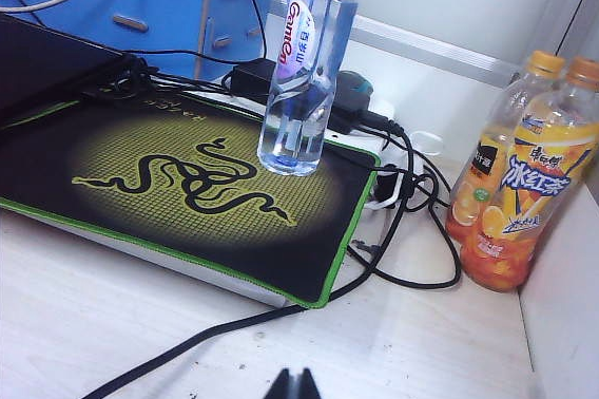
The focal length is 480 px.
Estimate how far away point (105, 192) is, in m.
0.340
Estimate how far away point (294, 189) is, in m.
0.407
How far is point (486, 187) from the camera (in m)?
0.490
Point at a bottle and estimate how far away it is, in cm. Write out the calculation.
Pixel: (320, 15)
Edge pixels: (278, 57), (338, 69)
Size in the image = √((338 − 278)² + (69 − 57)²) = 61 px
Actual size ≈ 4.9 cm
Distance from the camera = focal length × actual size ÷ size in the image = 480 × 4.9 ÷ 61 = 38.6 cm
